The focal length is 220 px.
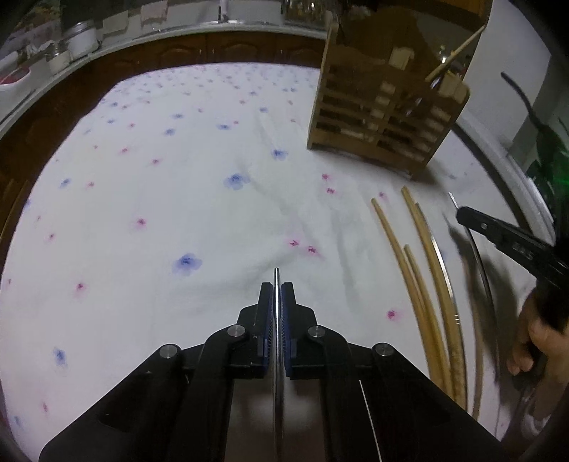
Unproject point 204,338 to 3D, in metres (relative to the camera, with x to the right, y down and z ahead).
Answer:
(-0.045, 0.061, 0.109)

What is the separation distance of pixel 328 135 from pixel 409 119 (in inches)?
3.42

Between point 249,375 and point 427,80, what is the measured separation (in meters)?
0.237

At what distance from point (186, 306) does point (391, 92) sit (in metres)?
0.231

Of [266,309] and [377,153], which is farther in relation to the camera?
[377,153]

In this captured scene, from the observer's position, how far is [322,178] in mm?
195

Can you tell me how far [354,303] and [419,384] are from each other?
0.091 meters

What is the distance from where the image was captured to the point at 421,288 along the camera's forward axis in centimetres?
14.8

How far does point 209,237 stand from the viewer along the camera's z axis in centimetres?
14.5

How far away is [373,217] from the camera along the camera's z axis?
0.181 metres

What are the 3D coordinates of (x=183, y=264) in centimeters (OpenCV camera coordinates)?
(-6.5, 2.2, 13.1)

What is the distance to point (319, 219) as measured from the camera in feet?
0.554

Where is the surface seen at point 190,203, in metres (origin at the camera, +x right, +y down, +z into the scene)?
(-0.072, -0.021, 0.157)

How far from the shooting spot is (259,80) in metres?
0.320

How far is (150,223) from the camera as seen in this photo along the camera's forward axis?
142 mm

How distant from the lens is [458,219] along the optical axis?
0.585 feet

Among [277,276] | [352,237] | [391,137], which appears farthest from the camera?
[391,137]

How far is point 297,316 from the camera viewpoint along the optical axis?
85 mm

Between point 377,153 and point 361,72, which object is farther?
point 377,153

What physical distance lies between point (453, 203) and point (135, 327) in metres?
0.339

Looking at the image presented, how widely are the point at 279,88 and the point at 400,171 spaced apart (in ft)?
0.762

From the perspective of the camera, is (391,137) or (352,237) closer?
(352,237)

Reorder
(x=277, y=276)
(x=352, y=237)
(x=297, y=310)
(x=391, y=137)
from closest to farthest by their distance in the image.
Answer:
(x=297, y=310) → (x=277, y=276) → (x=352, y=237) → (x=391, y=137)
